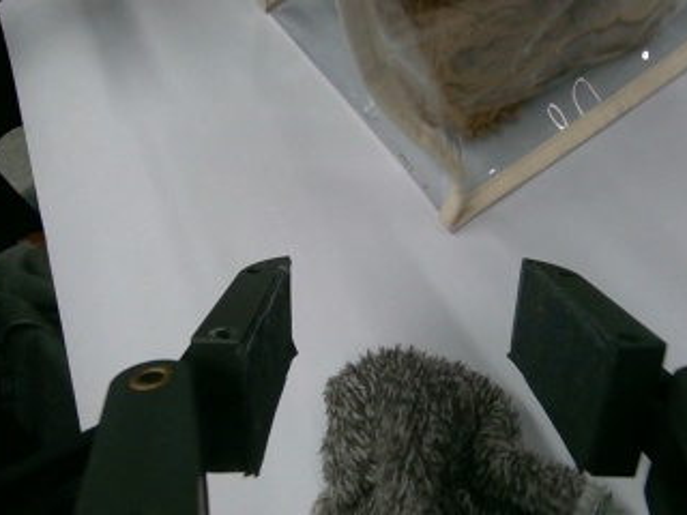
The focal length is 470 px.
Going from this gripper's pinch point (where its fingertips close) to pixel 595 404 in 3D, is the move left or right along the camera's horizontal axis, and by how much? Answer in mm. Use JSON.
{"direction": "right", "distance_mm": 26}

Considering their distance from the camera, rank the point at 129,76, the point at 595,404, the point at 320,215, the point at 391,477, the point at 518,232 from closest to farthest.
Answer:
the point at 595,404, the point at 391,477, the point at 518,232, the point at 320,215, the point at 129,76

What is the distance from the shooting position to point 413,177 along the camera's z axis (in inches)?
9.67

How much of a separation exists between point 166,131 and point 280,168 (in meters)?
0.10

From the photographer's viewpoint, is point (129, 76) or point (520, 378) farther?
point (129, 76)

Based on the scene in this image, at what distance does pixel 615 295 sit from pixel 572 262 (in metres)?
0.02

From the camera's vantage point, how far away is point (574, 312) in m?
0.08

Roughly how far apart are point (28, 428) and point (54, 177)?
0.574 feet

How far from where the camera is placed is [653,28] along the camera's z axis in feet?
0.76

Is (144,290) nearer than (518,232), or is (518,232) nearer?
(518,232)

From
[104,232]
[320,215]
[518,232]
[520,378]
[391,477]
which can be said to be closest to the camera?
[391,477]

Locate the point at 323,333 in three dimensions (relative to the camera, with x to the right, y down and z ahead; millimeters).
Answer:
(-9, 36, 223)

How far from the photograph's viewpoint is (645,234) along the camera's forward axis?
0.19 m

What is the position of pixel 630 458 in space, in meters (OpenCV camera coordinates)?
(0.045, 0.031, 0.071)

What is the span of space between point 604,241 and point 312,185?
0.493 ft

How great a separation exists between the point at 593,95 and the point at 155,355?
10.28 inches

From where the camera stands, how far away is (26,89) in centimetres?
40.5

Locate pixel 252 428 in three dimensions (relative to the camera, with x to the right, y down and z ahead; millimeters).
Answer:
(-14, 27, 75)

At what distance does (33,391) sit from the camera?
0.33m

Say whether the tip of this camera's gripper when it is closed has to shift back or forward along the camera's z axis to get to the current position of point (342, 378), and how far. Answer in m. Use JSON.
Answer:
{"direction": "forward", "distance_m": 0.066}

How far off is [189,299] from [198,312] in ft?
0.04

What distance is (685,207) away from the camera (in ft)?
0.63

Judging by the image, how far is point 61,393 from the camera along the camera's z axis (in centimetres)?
34.0

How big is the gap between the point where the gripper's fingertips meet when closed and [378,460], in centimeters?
7.6

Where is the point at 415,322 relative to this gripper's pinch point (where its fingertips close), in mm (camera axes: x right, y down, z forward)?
(20, 23, 99)

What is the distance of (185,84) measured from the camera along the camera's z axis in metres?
0.34

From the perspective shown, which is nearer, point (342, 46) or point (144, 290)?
point (144, 290)
